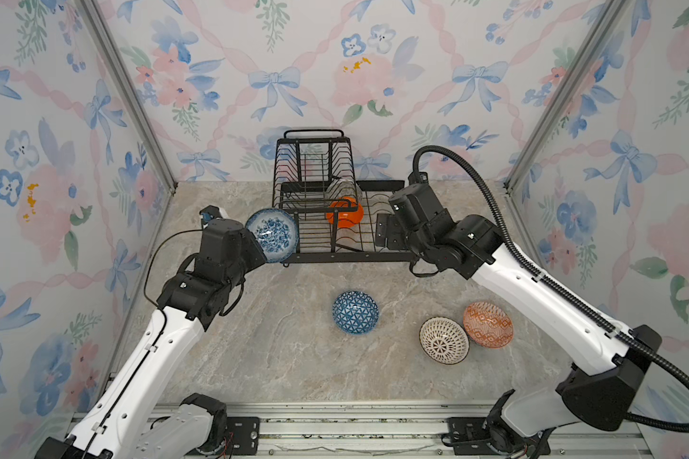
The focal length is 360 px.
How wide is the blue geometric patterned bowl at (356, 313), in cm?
11.8
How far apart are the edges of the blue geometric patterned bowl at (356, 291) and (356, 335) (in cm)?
10.9
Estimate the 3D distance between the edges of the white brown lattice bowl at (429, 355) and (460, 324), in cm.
10.4
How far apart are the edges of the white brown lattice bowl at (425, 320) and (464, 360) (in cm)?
12.1
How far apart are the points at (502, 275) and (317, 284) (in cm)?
58.7
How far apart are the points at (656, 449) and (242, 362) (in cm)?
90.2
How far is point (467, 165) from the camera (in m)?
0.488
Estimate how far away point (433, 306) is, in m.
0.948
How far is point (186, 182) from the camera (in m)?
1.249
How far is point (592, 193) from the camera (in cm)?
91.0
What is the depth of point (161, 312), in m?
0.491
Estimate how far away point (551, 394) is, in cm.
51.5
